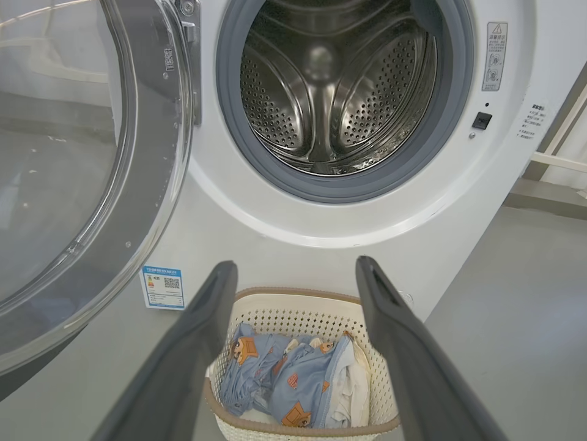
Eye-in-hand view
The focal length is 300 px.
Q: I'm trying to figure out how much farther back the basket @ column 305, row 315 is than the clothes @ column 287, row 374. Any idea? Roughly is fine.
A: 72 mm.
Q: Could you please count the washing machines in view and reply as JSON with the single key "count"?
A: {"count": 1}
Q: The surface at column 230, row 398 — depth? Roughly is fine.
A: 437 mm.
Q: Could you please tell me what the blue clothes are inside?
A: A cream-coloured basket
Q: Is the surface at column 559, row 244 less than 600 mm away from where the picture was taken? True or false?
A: False.
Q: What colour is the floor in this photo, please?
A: Grey
